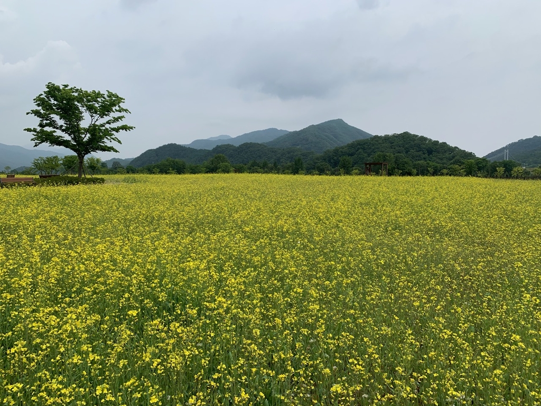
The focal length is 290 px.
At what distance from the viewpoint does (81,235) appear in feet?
26.8

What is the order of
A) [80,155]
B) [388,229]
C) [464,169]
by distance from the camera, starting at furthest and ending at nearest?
[464,169] → [80,155] → [388,229]

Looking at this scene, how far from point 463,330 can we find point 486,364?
94 cm

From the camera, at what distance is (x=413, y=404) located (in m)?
2.96

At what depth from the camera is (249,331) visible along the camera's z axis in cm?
398

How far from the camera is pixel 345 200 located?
51.4 feet

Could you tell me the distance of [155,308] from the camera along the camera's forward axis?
4395mm

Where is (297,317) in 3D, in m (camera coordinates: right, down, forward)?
(0.39, 1.65, 4.18)

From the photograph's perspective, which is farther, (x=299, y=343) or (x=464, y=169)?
(x=464, y=169)

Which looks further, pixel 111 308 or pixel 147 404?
pixel 111 308

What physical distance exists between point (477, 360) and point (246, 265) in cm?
423

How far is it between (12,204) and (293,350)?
556 inches

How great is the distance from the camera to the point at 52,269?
5.22 meters

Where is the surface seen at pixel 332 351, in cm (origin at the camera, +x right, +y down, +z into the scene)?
(77, 185, 360)

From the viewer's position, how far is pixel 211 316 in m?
4.28

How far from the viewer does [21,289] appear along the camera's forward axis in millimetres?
4625

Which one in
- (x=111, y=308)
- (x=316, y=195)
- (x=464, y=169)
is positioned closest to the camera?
(x=111, y=308)

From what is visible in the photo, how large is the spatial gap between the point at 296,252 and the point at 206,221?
4855 millimetres

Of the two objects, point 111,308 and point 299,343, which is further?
point 111,308

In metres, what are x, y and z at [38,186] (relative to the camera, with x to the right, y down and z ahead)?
(-15.16, -1.05, 18.92)

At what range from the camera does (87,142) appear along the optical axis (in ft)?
92.7

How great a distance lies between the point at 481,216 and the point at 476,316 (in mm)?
9392

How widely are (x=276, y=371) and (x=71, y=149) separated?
31.1 metres
